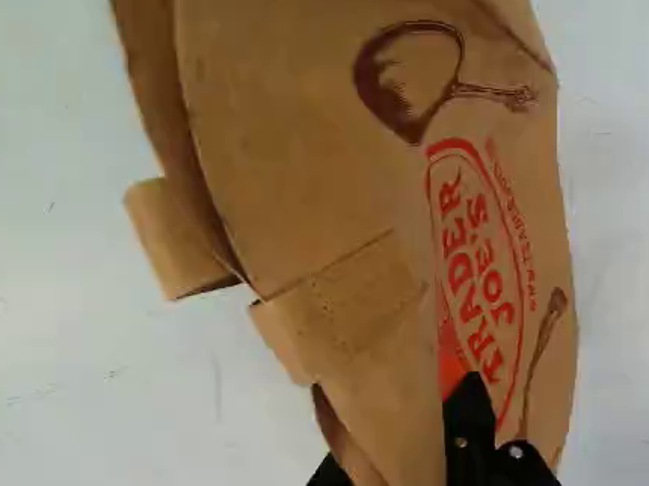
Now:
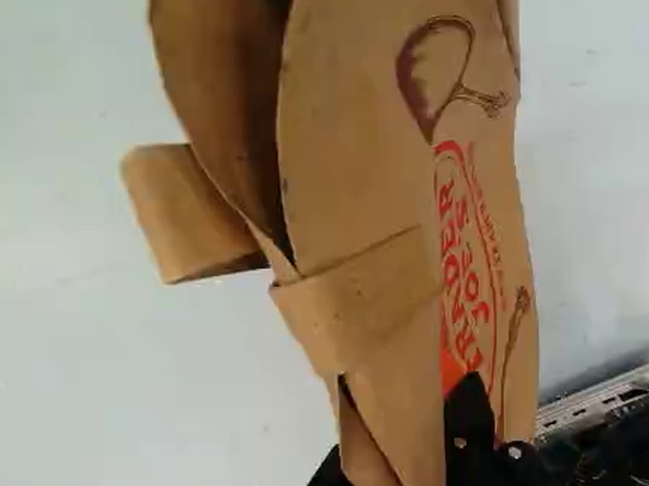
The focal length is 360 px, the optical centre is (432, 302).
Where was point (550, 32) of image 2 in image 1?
[647, 100]
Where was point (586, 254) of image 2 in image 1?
out of view
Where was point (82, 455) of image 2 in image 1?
out of view
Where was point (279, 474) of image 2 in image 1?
out of view
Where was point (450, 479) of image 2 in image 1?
on the gripper
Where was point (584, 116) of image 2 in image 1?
out of view
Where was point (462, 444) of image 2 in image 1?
on the gripper
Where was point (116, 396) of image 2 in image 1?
out of view
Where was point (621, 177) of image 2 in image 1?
out of view
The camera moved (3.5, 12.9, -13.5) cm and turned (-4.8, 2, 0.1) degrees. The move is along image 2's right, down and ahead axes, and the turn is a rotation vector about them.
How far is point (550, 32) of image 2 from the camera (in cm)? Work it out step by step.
Same point in image 1: (647, 100)
Lens distortion: small
Corrected for the turn = (647, 100) rotated by (4.8, -2, -0.1) degrees = (641, 63)
Parallax in x = 641 - 550 = 91 px
Pixels from centre = 641 - 432 = 209 px
Depth = (focal length × move right - pixels from centre × move ahead) / parallax = (360 × 3.5 - 209 × (-13.5)) / 91 = (1260 - (-2821.5)) / 91 = 4081.5 / 91 = 44.9 cm
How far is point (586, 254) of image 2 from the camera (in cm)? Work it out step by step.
Same point in image 1: out of view, so can't triangulate
Depth by eye ≈ 55.7 cm
